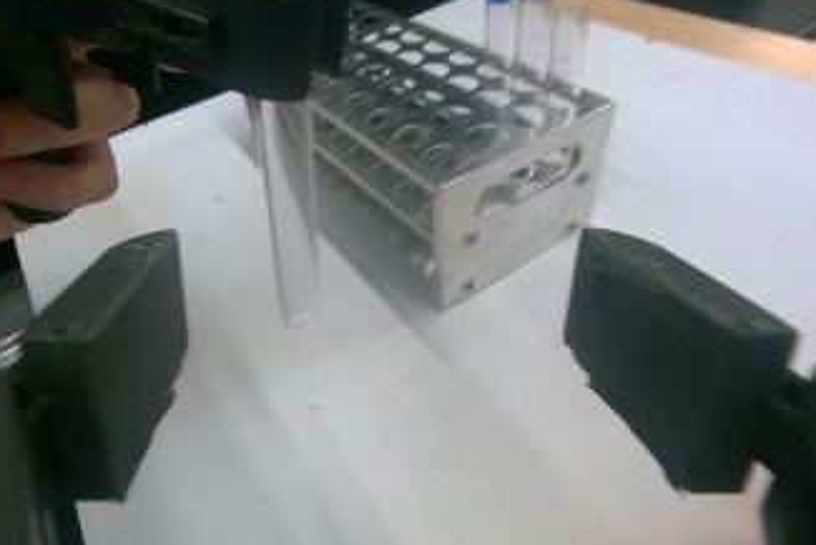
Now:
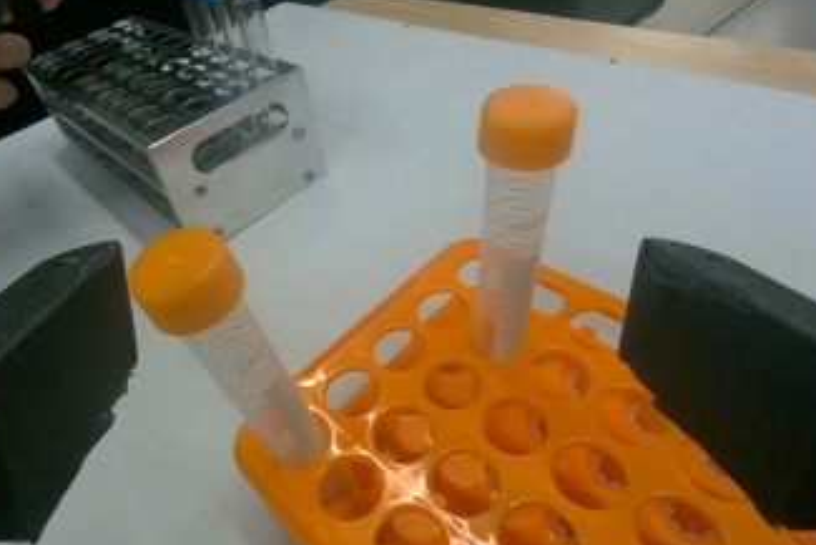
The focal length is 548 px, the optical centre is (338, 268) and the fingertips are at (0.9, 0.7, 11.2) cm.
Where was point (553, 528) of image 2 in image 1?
out of view
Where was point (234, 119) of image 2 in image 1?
[533, 159]
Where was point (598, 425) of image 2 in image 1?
out of view
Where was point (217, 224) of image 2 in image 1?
[471, 277]
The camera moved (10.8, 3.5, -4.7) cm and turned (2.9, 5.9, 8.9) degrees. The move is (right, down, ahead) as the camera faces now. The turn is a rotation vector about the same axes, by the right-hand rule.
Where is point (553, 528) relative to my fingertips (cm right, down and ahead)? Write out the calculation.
Same point in image 1: out of view, so can't triangulate
Depth by eye ~ 13.7 cm
Right of the camera = (x - centre x) * depth / focal length = (553 - 338) * 13.7 / 548 = 5.4 cm
Down from the camera = (y - centre y) * depth / focal length = (528 - 268) * 13.7 / 548 = 6.5 cm
From the fingertips = (right, down, depth) - fingertips = (5.4, 6.5, 13.7) - (0.9, 0.7, 11.2) = (4.5, 5.8, 2.5) cm
If I closed now, would that point be between the fingertips? no
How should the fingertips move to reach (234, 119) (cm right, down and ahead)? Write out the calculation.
Same point in image 1: (533, 159)
Lens distortion: small
Corrected for the turn = (533, 159) rotated by (-2.9, -5.9, -8.9) degrees = (454, 167)
Disparity in x = 454 - 234 = 220 px
Pixels from centre = 454 - 338 = 116 px
Depth = (focal length * move right - pixels from centre * move ahead) / disparity = (548 * 10.8 - 116 * (-4.7)) / 220 = (5918.4 - (-545.2)) / 220 = 6463.6 / 220 = 29.4 cm
Right of the camera = (x - centre x) * depth / focal length = (234 - 338) * 29.4 / 548 = -5.6 cm
Down from the camera = (y - centre y) * depth / focal length = (119 - 268) * 29.4 / 548 = -8.0 cm
From the fingertips = (right, down, depth) - fingertips = (-5.6, -8.0, 29.4) - (0.9, 0.7, 11.2) = (-6.5, -8.7, 18.2) cm
If I closed now, would that point be between the fingertips? no
